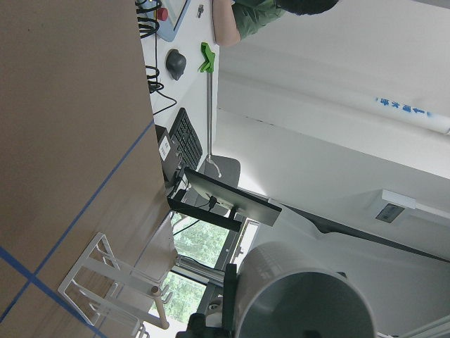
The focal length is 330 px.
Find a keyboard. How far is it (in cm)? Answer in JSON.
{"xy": [181, 133], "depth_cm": 120.7}
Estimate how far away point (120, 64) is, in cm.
56.3
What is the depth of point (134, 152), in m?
0.717
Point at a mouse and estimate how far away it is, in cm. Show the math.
Location: (176, 60)
Opposite edges: (167, 56), (183, 72)
Size in pixels = sqrt((183 - 167)**2 + (72 - 56)**2) = 23 px
True size ~ 7.0 cm
Distance = focal length * true size / size in pixels = 330 * 7.0 / 23 = 100.4 cm
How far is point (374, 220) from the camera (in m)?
2.722
